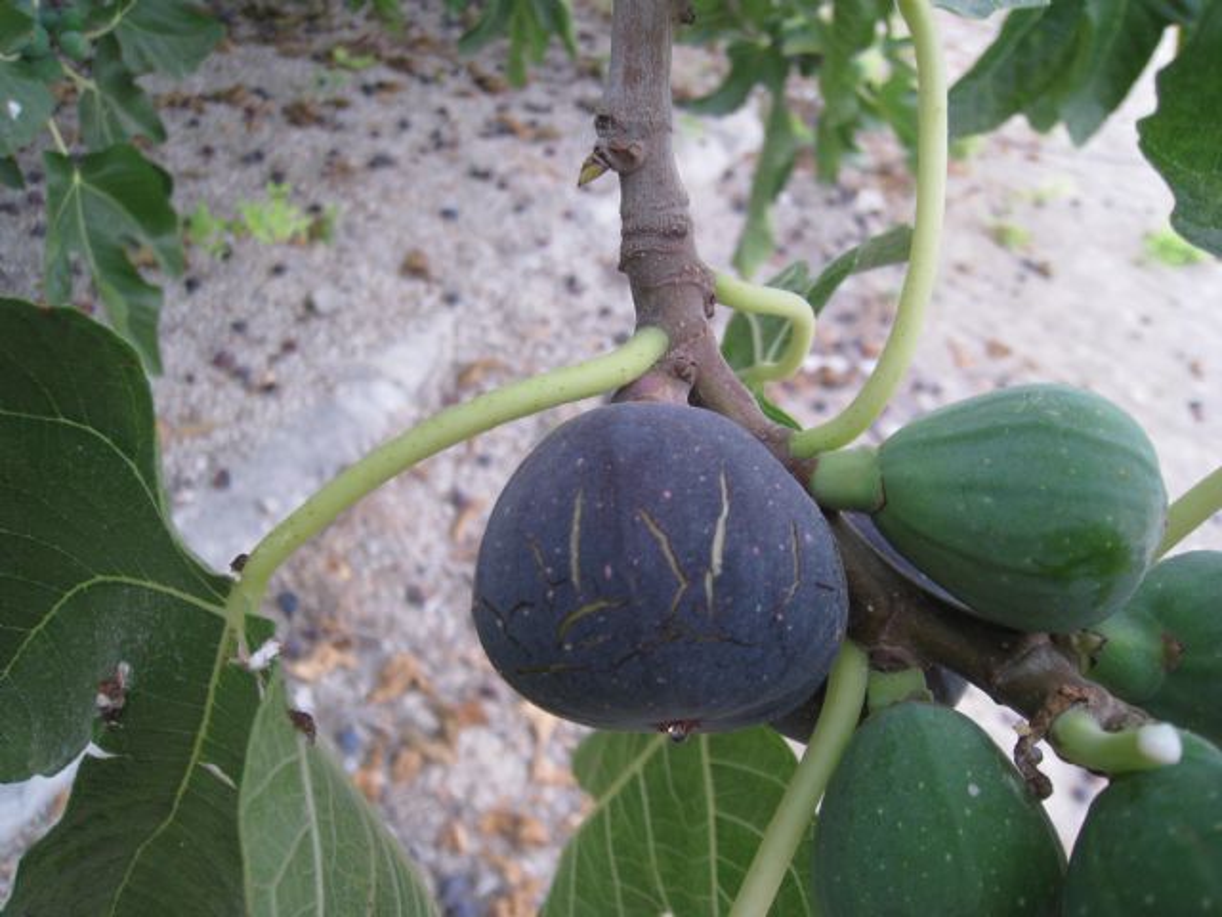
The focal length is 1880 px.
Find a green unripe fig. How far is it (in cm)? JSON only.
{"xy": [1014, 501], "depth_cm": 25.2}
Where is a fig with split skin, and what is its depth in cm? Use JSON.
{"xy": [657, 575], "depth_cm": 24.2}
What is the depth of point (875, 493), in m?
0.266
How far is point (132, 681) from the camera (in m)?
0.281
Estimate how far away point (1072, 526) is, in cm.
24.9
